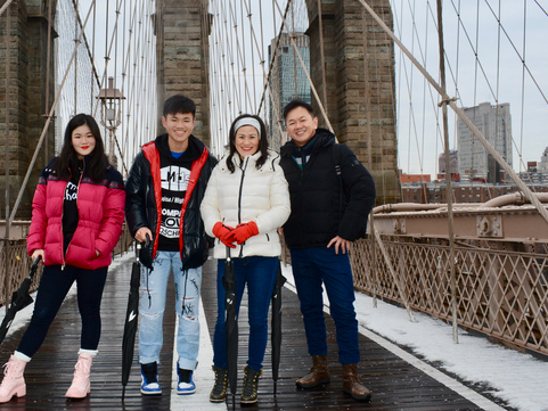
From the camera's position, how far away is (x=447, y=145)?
328 centimetres

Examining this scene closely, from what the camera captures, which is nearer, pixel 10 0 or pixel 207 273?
pixel 10 0

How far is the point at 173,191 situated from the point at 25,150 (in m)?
10.6

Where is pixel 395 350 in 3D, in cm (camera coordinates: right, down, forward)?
(65, 78, 303)

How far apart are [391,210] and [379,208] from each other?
126mm

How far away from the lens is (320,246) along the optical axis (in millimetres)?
2217

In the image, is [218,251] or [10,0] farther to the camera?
[10,0]

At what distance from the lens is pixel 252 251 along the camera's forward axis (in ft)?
6.74

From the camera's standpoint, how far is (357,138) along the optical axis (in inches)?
460

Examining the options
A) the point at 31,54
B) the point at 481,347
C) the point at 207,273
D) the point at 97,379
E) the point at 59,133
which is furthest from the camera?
the point at 59,133

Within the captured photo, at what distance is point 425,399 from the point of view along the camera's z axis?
7.21 feet

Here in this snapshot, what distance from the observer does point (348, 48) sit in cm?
1175

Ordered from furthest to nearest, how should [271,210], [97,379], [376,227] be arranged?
[376,227] → [97,379] → [271,210]

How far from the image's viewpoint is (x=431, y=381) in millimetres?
2424

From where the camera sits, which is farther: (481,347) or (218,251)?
(481,347)

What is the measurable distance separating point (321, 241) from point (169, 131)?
0.76 meters

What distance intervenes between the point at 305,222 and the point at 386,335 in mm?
1490

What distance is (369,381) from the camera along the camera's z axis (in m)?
2.43

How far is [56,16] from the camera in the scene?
1351 centimetres

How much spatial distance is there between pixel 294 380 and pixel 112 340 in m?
1.40

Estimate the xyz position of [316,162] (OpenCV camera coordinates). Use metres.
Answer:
(0.17, -0.18, 2.26)

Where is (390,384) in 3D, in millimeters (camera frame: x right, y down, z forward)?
(487, 759, 2400)

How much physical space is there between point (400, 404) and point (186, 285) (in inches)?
36.6
